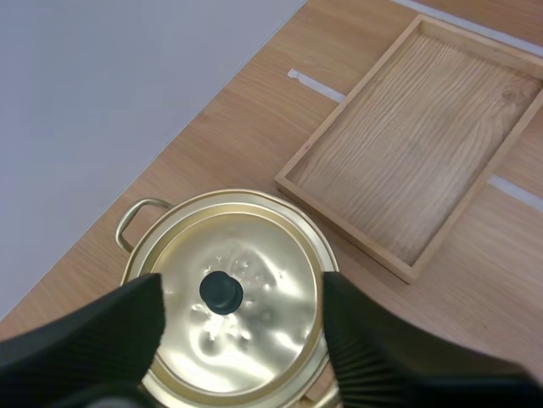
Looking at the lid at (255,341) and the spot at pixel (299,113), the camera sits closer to the lid at (255,341).
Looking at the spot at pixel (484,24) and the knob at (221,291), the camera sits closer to the knob at (221,291).
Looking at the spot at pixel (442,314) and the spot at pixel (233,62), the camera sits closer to the spot at pixel (442,314).
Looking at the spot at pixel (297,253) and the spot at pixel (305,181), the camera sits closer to the spot at pixel (297,253).
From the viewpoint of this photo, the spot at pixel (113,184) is 37.7 cm away.
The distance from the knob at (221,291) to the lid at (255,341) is 4.4 cm.
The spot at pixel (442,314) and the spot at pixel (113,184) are 36.3 cm apart.
